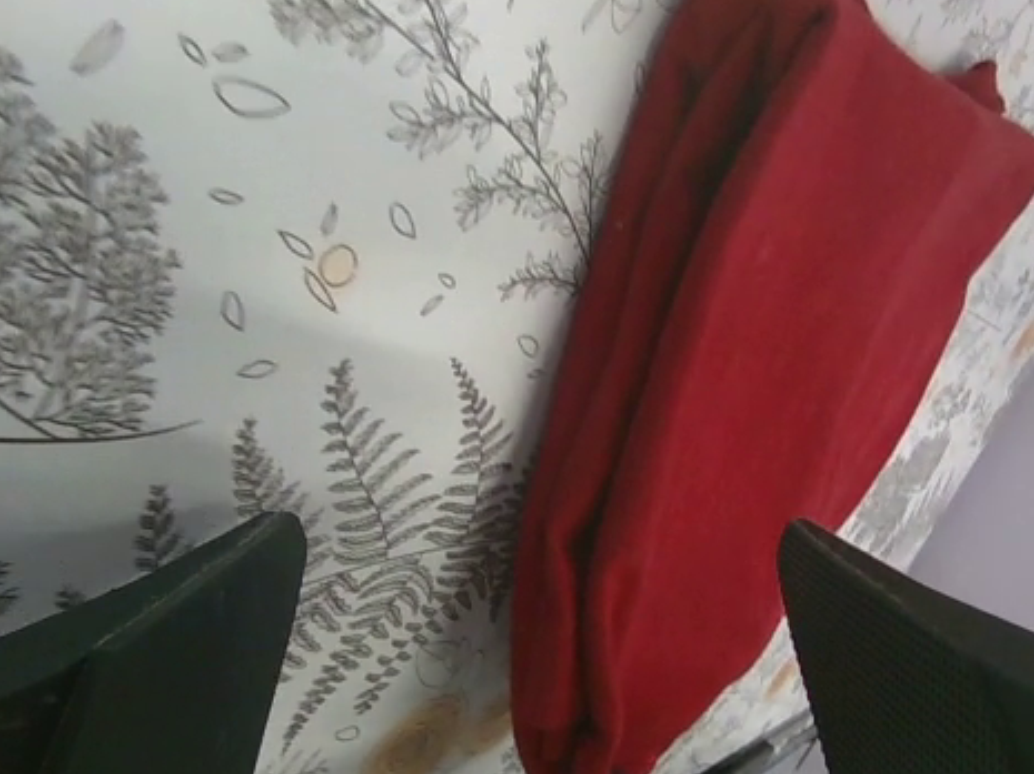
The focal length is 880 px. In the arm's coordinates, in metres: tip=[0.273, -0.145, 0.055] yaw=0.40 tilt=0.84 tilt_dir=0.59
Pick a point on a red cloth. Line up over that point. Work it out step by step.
Red cloth: at (817, 190)
Where the gripper would land: (379, 422)
Gap right in the picture ~ 0.107 m
Gap up in the picture ~ 0.020 m
Picture right, in the arm's axes = (cos(yaw), sin(yaw)) = (cos(0.40), sin(0.40)) = (0.921, 0.389)
Picture up, in the arm's axes = (-sin(yaw), cos(yaw)) = (-0.389, 0.921)
Move = gap right * picture right + gap up * picture up = 0.107 * (0.921, 0.389) + 0.020 * (-0.389, 0.921) = (0.091, 0.060) m
New position = tip + move = (0.273, -0.145) + (0.091, 0.060) = (0.364, -0.085) m
Distance to move = sqrt(0.091**2 + 0.060**2) = 0.109 m
Lined up to begin with (within 0.02 m)? 0.109 >= 0.02, so no
